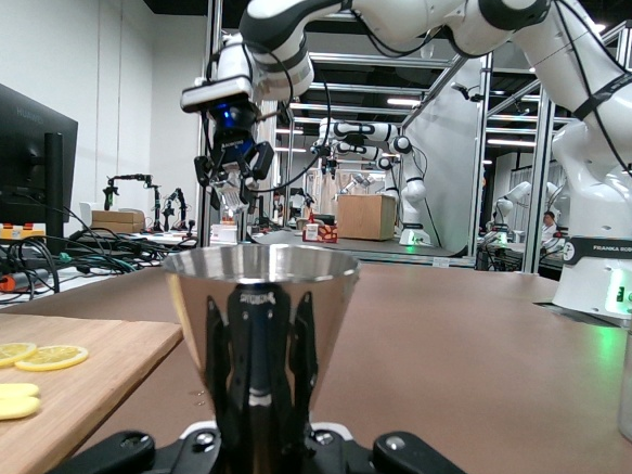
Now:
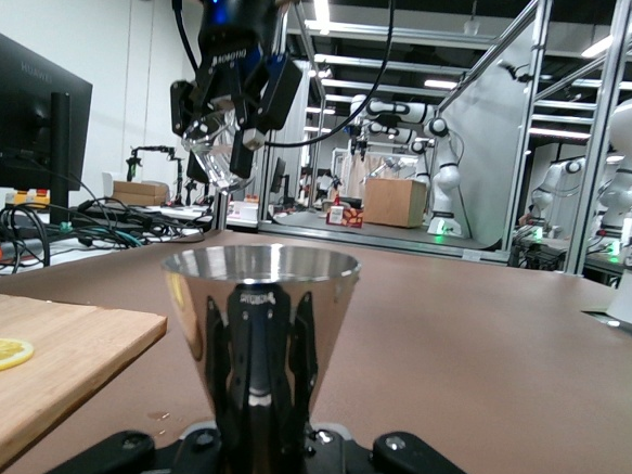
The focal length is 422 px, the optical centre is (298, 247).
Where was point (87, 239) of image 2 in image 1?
[84, 267]
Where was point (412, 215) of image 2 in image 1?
[384, 228]
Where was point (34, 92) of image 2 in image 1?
[28, 133]
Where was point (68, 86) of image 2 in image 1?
[58, 125]
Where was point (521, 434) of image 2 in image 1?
[475, 389]
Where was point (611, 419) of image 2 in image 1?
[544, 376]
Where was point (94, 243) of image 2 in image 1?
[92, 270]
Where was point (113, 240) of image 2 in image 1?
[108, 266]
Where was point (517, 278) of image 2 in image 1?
[481, 279]
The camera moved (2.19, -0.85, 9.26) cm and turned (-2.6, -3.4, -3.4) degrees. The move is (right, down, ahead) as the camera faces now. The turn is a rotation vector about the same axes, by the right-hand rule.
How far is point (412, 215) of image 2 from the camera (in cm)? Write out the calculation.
Match in image 1: (384, 228)
Lens distortion: small
With the camera's turn undone = (384, 228) rotated by (2.6, 3.4, 3.4) degrees = (412, 214)
Shift in y = 214 - 215 = -1 px, too small to triangulate
Depth by eye ≈ 292.4 cm
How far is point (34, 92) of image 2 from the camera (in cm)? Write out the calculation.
Match in image 1: (28, 133)
Lens distortion: small
With the camera's turn undone = (28, 133) rotated by (2.6, 3.4, 3.4) degrees = (66, 102)
Shift in x = 66 - 34 = 32 px
Pixels from centre = 66 - 298 = -232 px
Depth = (focal length * move right - pixels from centre * move ahead) / shift = (422 * 2.19 - (-232) * 9.26) / 32 = (924.18 - (-2148.32)) / 32 = 3072.5 / 32 = 96.0 cm
